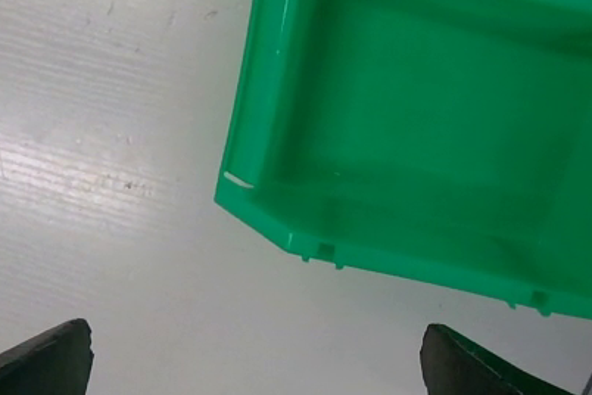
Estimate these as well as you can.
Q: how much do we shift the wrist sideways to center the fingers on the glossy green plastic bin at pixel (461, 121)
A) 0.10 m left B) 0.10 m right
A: B
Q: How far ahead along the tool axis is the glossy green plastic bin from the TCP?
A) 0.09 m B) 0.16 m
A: B
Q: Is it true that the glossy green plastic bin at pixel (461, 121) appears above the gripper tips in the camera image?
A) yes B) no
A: A
